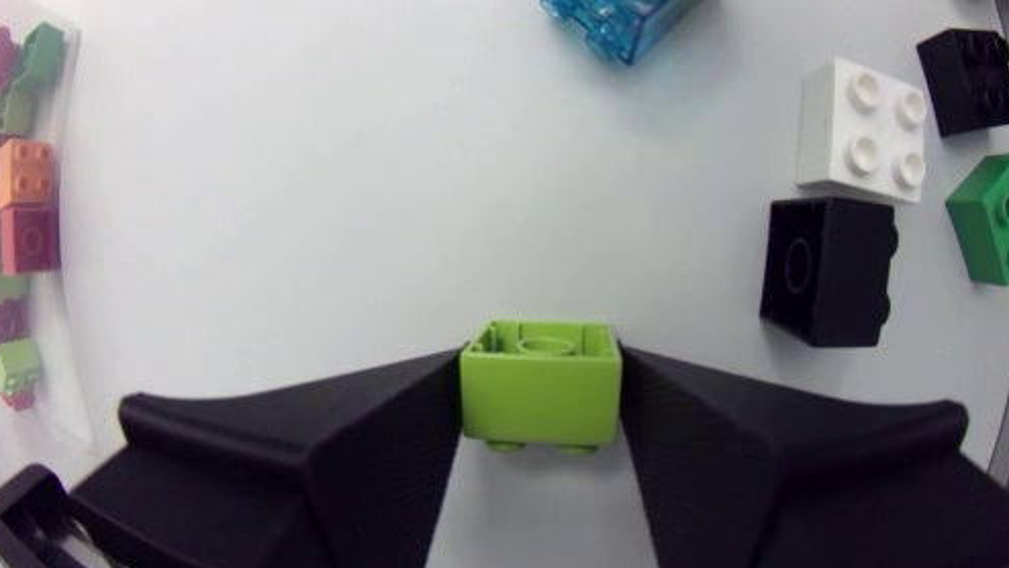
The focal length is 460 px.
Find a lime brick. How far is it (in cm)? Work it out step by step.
Pixel: (540, 376)
Opposite edges: (461, 382), (620, 389)
Apparent size = √((620 − 461)² + (389 − 382)²) = 159 px
True size ≈ 3.1 cm
Depth = focal length × true size ÷ apparent size = 460 × 3.1 ÷ 159 = 9.0 cm
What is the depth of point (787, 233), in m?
0.102
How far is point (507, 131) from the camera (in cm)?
11.6
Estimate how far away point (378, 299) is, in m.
0.121
